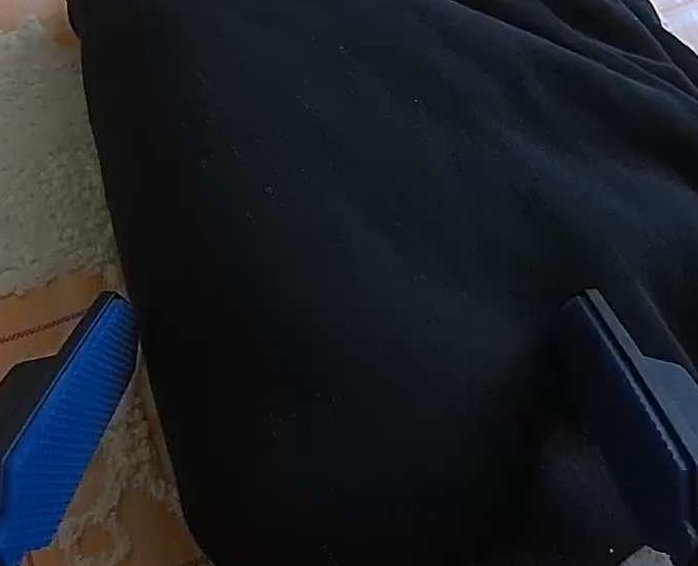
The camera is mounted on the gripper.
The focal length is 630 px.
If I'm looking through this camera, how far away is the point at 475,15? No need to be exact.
approximately 16 cm

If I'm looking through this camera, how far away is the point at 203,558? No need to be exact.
approximately 14 cm

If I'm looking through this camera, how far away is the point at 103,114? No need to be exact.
approximately 14 cm

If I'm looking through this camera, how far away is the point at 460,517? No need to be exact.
approximately 10 cm

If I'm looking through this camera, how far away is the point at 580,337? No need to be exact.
approximately 10 cm

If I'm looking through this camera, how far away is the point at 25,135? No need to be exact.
approximately 19 cm

